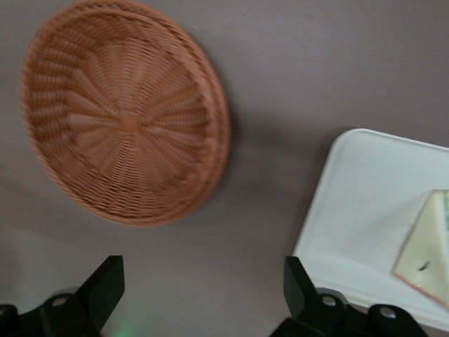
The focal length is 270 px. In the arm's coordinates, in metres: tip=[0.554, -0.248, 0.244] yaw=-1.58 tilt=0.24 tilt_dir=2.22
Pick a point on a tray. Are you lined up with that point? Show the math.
Tray: at (351, 211)
Spot straight below the gripper: (248, 157)
Error right in the image ≈ 0.147 m
Error up in the image ≈ -0.075 m
Image right, in the arm's axes = (cos(yaw), sin(yaw)) = (cos(-1.58), sin(-1.58)) = (-0.009, -1.000)
Image up, in the arm's axes = (-sin(yaw), cos(yaw)) = (1.000, -0.009)
Move = error right × image right + error up × image up = 0.147 × (-0.009, -1.000) + (-0.075) × (1.000, -0.009) = (-0.076, -0.146) m
Goal = tip + move = (0.554, -0.248) + (-0.076, -0.146) = (0.478, -0.394) m
Length of the move = √((-0.076)² + (-0.146)²) = 0.165 m
Lined up (within 0.02 m)? 0.165 ≥ 0.02, so no
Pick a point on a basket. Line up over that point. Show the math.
Basket: at (127, 113)
Spot straight below the gripper: (248, 157)
Error right in the image ≈ -0.174 m
Error up in the image ≈ 0.061 m
Image right, in the arm's axes = (cos(yaw), sin(yaw)) = (cos(-1.58), sin(-1.58)) = (-0.009, -1.000)
Image up, in the arm's axes = (-sin(yaw), cos(yaw)) = (1.000, -0.009)
Move = error right × image right + error up × image up = -0.174 × (-0.009, -1.000) + 0.061 × (1.000, -0.009) = (0.063, 0.173) m
Goal = tip + move = (0.554, -0.248) + (0.063, 0.173) = (0.617, -0.075) m
Length of the move = √(0.063² + 0.173²) = 0.184 m
Lined up before moving (within 0.02 m)? 0.184 ≥ 0.02, so no
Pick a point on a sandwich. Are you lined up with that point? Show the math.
Sandwich: at (424, 248)
Spot straight below the gripper: (248, 157)
Error right in the image ≈ 0.246 m
Error up in the image ≈ -0.120 m
Image right, in the arm's axes = (cos(yaw), sin(yaw)) = (cos(-1.58), sin(-1.58)) = (-0.009, -1.000)
Image up, in the arm's axes = (-sin(yaw), cos(yaw)) = (1.000, -0.009)
Move = error right × image right + error up × image up = 0.246 × (-0.009, -1.000) + (-0.120) × (1.000, -0.009) = (-0.122, -0.245) m
Goal = tip + move = (0.554, -0.248) + (-0.122, -0.245) = (0.432, -0.493) m
Length of the move = √((-0.122)² + (-0.245)²) = 0.274 m
Lined up (within 0.02 m)? 0.274 ≥ 0.02, so no
